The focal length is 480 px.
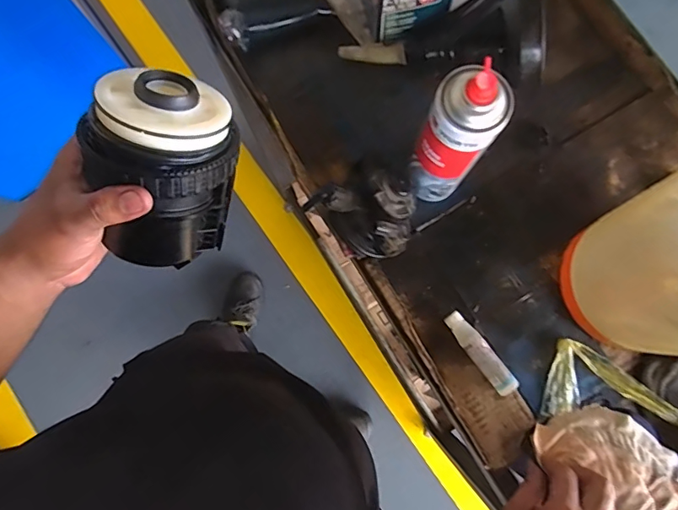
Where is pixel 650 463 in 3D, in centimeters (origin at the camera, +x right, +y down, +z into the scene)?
(30.0, 20.1, 45.8)

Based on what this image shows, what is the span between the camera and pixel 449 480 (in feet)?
4.011

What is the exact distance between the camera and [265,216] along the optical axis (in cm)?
137.4

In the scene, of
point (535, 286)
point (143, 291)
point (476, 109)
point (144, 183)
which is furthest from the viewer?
point (143, 291)

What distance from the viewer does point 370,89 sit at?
63.5 cm

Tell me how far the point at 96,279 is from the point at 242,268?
382 mm

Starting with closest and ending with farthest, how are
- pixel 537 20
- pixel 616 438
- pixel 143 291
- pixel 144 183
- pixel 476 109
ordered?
pixel 144 183 < pixel 476 109 < pixel 616 438 < pixel 537 20 < pixel 143 291

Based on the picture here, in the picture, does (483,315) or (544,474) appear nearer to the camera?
(544,474)

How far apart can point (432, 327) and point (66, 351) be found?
1130 millimetres

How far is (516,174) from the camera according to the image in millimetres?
602

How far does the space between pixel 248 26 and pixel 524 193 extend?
416mm

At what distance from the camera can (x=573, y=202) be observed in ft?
1.937

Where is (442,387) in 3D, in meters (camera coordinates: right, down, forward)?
(0.111, 0.143, 0.512)

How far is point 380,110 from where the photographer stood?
62.6 centimetres

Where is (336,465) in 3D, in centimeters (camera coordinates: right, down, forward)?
(-0.3, 17.9, 40.4)

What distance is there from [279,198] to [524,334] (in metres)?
0.939

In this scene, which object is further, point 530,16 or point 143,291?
point 143,291

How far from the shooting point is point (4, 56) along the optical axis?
90.3 centimetres

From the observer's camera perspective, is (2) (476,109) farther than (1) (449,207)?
No

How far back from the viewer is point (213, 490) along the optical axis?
0.914 feet

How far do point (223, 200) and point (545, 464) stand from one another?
0.378 metres

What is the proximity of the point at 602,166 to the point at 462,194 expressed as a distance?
0.604 ft

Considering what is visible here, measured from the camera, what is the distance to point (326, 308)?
1397mm
